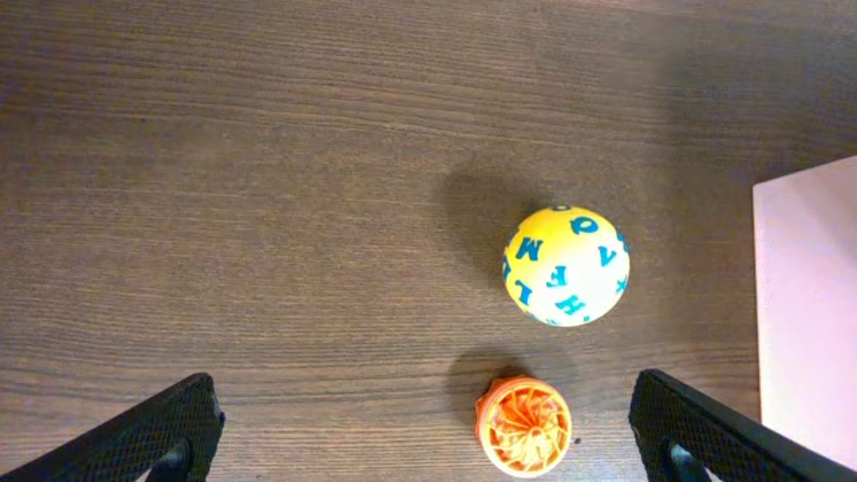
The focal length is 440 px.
Question: Suppose the image is mirrored top-to-bottom; is the yellow ball then positioned higher in it than the toy?
Answer: no

Question: Scanning the photo from its left edge to its right, does the centre come after or before the yellow ball?
Answer: before

Question: Where would you grab the yellow ball, its left or right side, to pull it in toward the middle of the image?
Answer: left

Question: Which of the yellow ball or the toy has the larger y coordinate if y increases upward in the image?
Answer: the yellow ball

